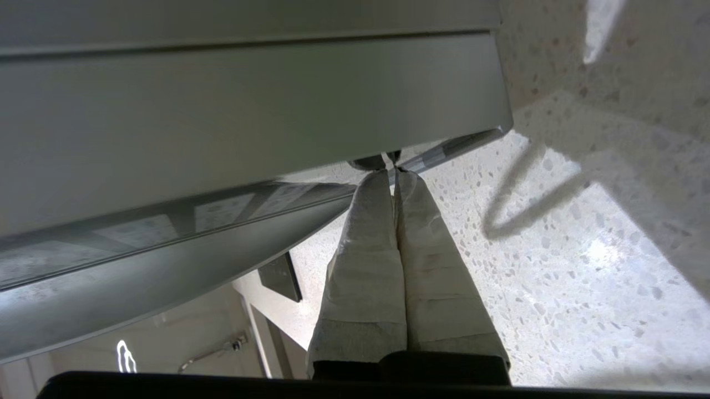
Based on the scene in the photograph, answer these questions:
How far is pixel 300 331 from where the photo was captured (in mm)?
589
